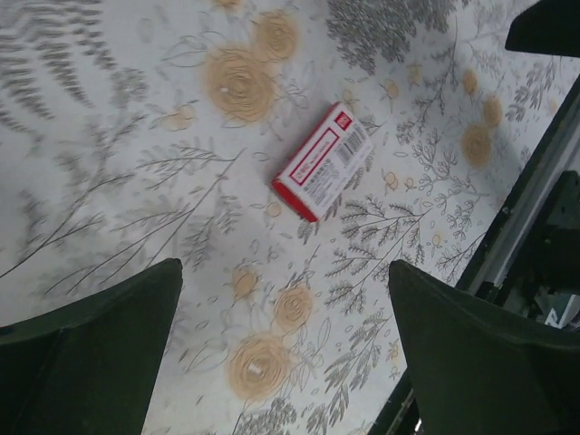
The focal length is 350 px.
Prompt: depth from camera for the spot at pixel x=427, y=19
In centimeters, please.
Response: 28.1 cm

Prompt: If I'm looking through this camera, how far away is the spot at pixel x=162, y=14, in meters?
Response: 0.189 m

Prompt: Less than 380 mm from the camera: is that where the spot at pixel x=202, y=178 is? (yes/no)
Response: yes

